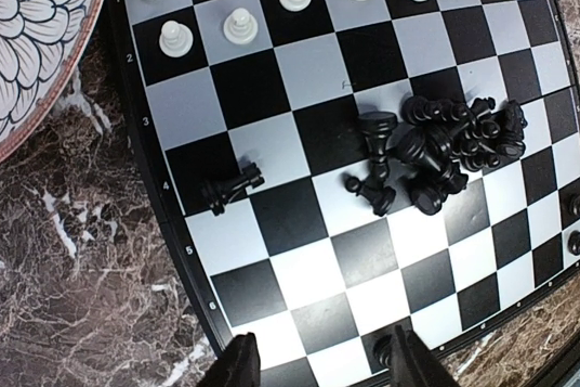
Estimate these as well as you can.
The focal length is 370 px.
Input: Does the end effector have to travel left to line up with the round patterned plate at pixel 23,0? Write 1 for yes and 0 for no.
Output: 1
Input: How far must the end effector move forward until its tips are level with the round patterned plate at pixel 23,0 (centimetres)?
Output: 10.5 cm more.
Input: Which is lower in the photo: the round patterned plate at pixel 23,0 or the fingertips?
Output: In the photo, the fingertips appear lower than the round patterned plate at pixel 23,0.
